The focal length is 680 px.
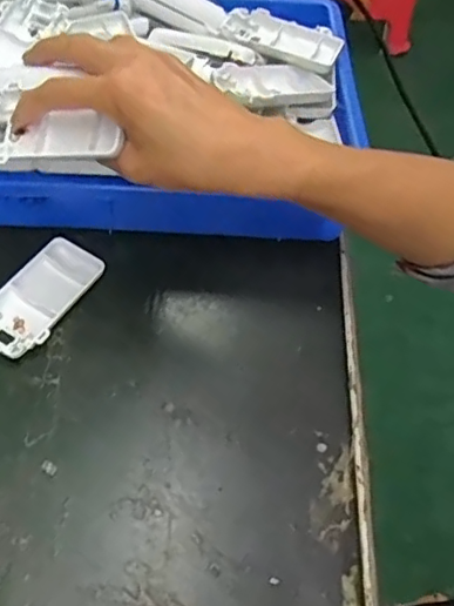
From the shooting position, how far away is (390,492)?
3.881 feet

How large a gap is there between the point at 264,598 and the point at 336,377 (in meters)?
0.148

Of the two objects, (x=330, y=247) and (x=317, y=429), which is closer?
(x=317, y=429)

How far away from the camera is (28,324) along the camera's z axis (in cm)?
45.1

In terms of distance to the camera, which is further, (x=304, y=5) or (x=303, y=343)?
(x=304, y=5)

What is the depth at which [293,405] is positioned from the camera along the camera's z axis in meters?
0.447

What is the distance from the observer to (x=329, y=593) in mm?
383

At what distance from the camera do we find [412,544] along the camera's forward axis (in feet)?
3.758

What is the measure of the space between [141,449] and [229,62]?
290mm

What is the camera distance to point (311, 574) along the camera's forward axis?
1.270ft

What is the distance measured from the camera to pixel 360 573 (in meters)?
0.391

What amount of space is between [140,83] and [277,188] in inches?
3.58

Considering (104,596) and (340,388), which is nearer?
(104,596)

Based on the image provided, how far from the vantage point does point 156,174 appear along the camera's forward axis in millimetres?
368

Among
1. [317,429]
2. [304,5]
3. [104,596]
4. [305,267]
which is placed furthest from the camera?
[304,5]

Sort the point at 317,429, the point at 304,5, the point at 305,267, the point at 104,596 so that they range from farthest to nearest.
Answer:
the point at 304,5 → the point at 305,267 → the point at 317,429 → the point at 104,596

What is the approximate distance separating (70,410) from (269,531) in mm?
139

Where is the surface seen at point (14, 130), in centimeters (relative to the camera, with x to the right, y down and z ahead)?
(-12.7, -10.3, 39.2)

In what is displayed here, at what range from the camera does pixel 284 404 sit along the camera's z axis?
446 mm

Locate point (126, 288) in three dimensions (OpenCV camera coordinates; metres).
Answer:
(-0.072, -0.011, 0.475)

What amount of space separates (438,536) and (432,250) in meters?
0.890

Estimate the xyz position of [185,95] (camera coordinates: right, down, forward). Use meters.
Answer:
(-0.022, -0.109, 0.350)

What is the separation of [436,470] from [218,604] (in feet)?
3.064
